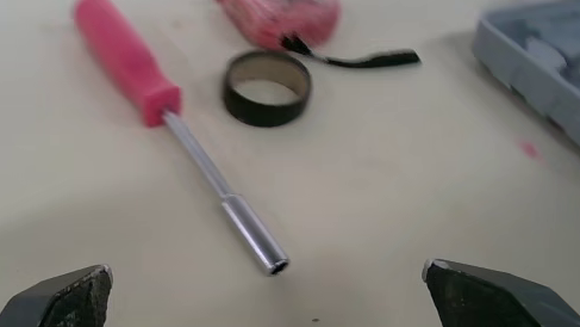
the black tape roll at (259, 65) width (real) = 4.0 centimetres
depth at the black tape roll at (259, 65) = 22.1 centimetres
